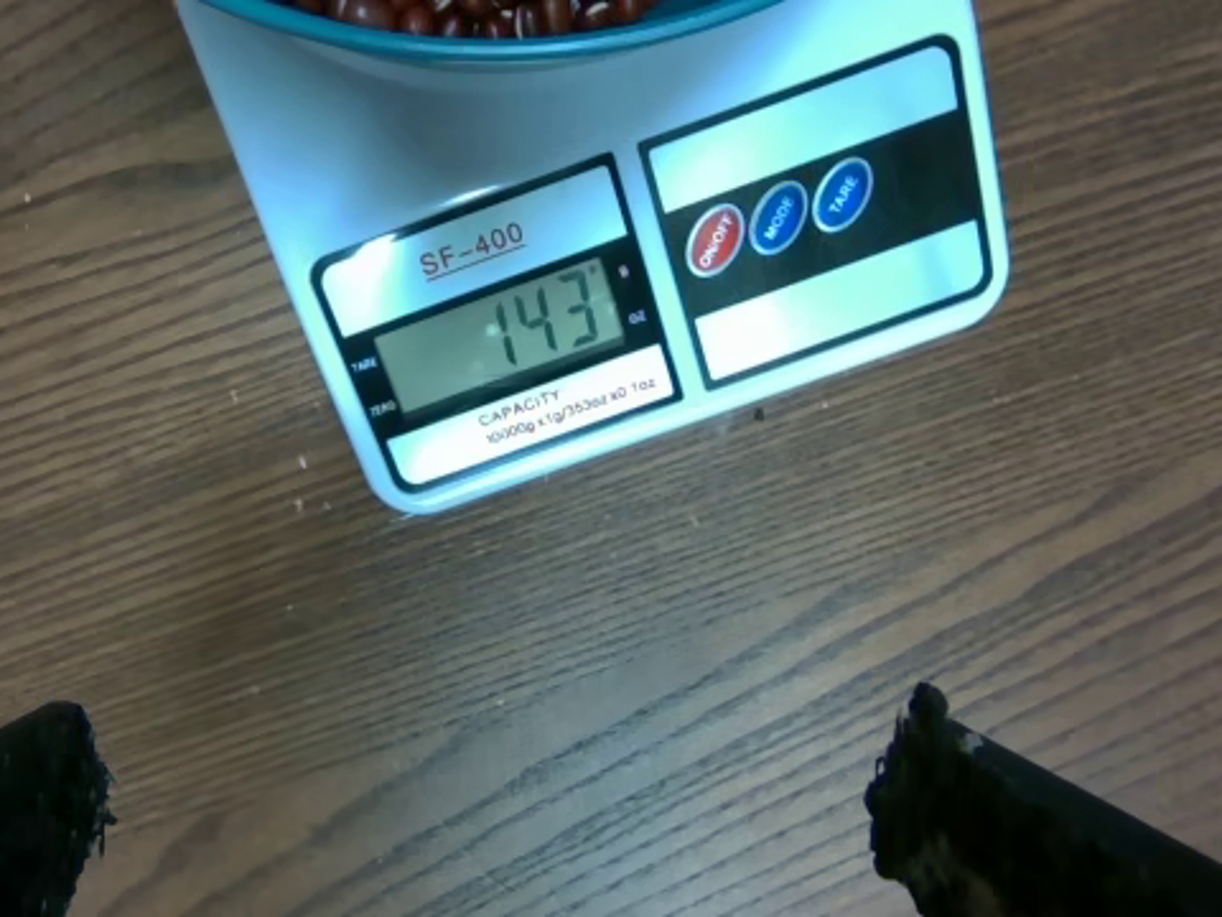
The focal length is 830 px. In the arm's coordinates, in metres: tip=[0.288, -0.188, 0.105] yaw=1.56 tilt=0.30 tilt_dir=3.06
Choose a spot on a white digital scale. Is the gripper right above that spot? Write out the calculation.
White digital scale: pixel (670, 281)
Going straight down, the gripper lands at: (494, 523)
Error right in the picture: about 0.038 m
Error up in the picture: about 0.059 m
Picture right, in the arm's axes = (cos(yaw), sin(yaw)) = (cos(1.56), sin(1.56)) = (0.011, 1.000)
Picture up, in the arm's axes = (-sin(yaw), cos(yaw)) = (-1.000, 0.011)
Move = error right * picture right + error up * picture up = 0.038 * (0.011, 1.000) + 0.059 * (-1.000, 0.011) = (-0.059, 0.039) m
New position = tip + move = (0.288, -0.188) + (-0.059, 0.039) = (0.229, -0.149) m
Distance to move = sqrt((-0.059)^2 + 0.039^2) = 0.071 m
Lined up (within 0.02 m)? 0.071 >= 0.02, so no
